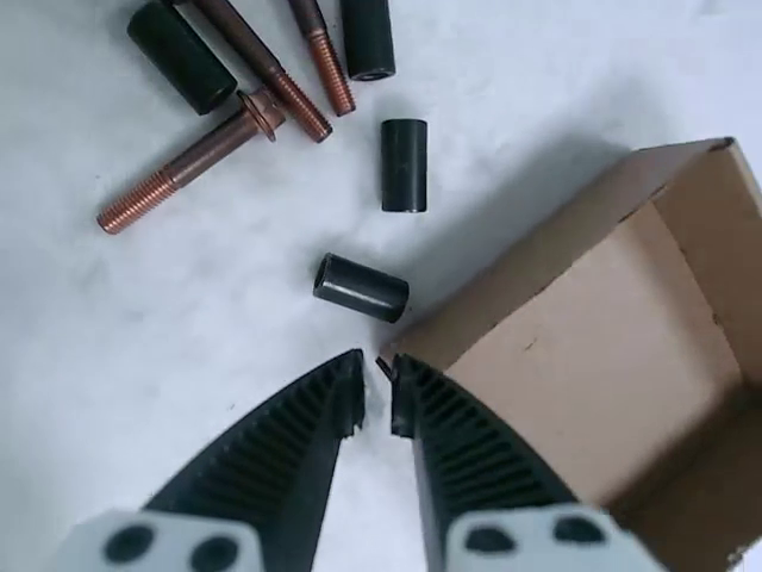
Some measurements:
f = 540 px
What is the real-world size of the short black cylindrical sleeve at its longest?
Answer:
Roughly 3.6cm.
open gripper how much for the short black cylindrical sleeve?
Answer:
Roughly 1.7cm.
The short black cylindrical sleeve is how far from the camera?
Answer:
Roughly 20.1cm.
